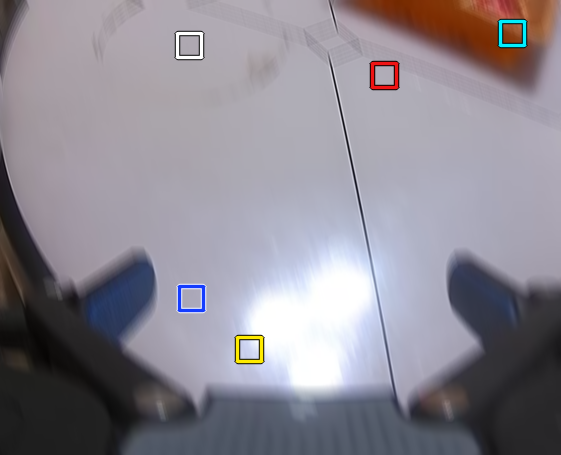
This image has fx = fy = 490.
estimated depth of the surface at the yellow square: 33.0 centimetres
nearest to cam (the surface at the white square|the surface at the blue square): The surface at the blue square
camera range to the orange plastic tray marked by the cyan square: 46.1 centimetres
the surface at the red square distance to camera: 48.2 centimetres
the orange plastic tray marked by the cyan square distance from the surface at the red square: 15.9 centimetres
